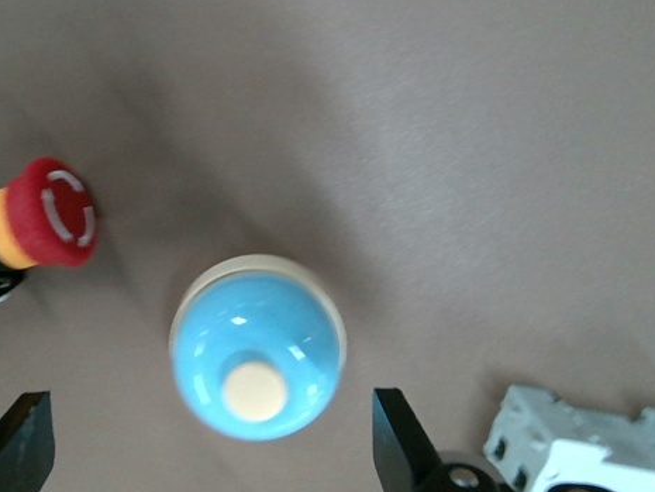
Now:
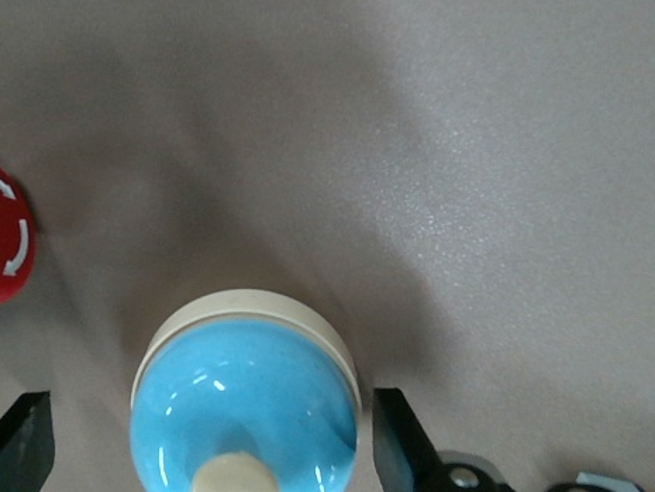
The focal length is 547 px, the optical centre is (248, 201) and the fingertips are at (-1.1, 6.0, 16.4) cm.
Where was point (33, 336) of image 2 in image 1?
[92, 295]
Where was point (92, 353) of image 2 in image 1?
[138, 308]
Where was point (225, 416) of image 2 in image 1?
[244, 340]
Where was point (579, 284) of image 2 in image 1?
[501, 241]
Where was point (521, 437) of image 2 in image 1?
[464, 361]
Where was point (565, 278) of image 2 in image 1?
[490, 237]
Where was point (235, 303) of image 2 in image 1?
[246, 264]
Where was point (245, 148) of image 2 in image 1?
[233, 149]
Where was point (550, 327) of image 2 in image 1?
[481, 275]
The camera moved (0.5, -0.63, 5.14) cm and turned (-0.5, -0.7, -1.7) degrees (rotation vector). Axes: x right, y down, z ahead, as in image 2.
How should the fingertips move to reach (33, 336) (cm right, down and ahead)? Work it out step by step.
Same point in image 1: (92, 295)
Lens distortion: small
Without the rotation = (92, 295) rotated by (0.5, 0.7, 1.7) degrees = (97, 285)
Shift in x = 97 − 33 = 64 px
Pixels from centre = 97 − 248 = -151 px
Depth = (focal length × move right − pixels from centre × move ahead) ÷ shift = (547 × 0.5 − (-151) × 5.14) ÷ 64 = (273.5 − (-776.14)) ÷ 64 = 1049.64 ÷ 64 = 16.4 cm
Right of the camera = (x − centre x) × depth ÷ focal length = (33 − 248) × 16.4 ÷ 547 = -6.4 cm
Down from the camera = (y − centre y) × depth ÷ focal length = (336 − 201) × 16.4 ÷ 547 = 4.0 cm
Offset = (right, down, depth) − fingertips = (-6.4, 4.0, 16.4) − (-1.1, 6.0, 16.4) = (-5.3, -2.0, 0.0) cm
Is that point where the fingertips would close? no
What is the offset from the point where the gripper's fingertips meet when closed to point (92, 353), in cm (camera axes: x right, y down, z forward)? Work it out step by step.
Same point in image 1: (138, 308)
Lens distortion: small
Without the rotation = (138, 308) rotated by (0.5, 0.7, 1.7) degrees = (142, 300)
Shift in y = 300 − 353 = -53 px
Pixels from centre = 300 − 201 = 99 px
Depth = (focal length × move down − pixels from centre × move ahead) ÷ shift = (547 × (-0.63) − 99 × 5.14) ÷ (-53) = (-344.61 − 508.86) ÷ (-53) = -853.47 ÷ (-53) = 16.1 cm
Right of the camera = (x − centre x) × depth ÷ focal length = (92 − 248) × 16.1 ÷ 547 = -4.6 cm
Down from the camera = (y − centre y) × depth ÷ focal length = (353 − 201) × 16.1 ÷ 547 = 4.5 cm
Offset = (right, down, depth) − fingertips = (-4.6, 4.5, 16.1) − (-1.1, 6.0, 16.4) = (-3.5, -1.5, -0.3) cm
Is that point where the fingertips would close? maybe
